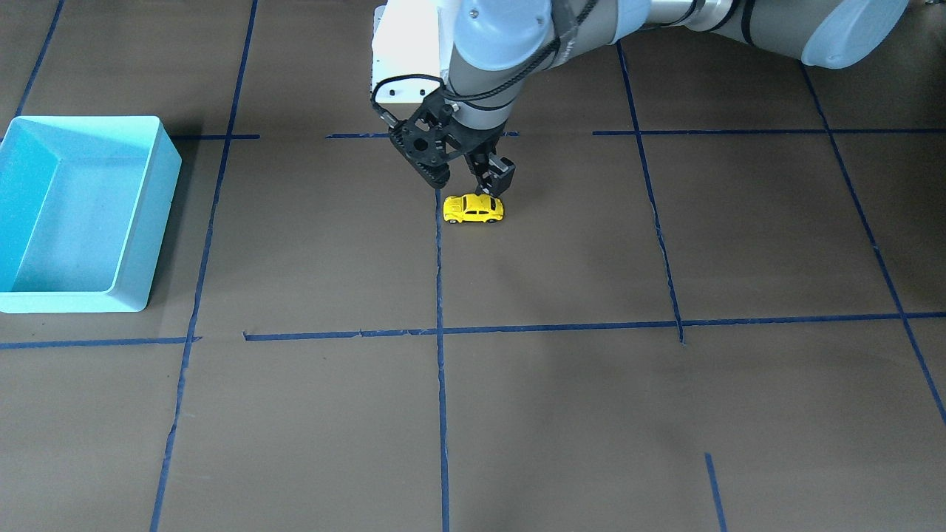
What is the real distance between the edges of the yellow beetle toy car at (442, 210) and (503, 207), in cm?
10.8
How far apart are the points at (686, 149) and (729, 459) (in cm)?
57.8
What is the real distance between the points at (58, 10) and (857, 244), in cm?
165.7
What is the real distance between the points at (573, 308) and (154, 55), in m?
0.985
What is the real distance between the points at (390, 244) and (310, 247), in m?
0.139
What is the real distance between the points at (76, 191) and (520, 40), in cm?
89.7
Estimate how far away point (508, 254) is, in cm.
89.3
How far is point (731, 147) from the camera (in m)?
1.015
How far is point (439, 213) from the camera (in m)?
0.919
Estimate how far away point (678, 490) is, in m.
0.747
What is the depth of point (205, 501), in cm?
71.8
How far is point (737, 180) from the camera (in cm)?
98.0
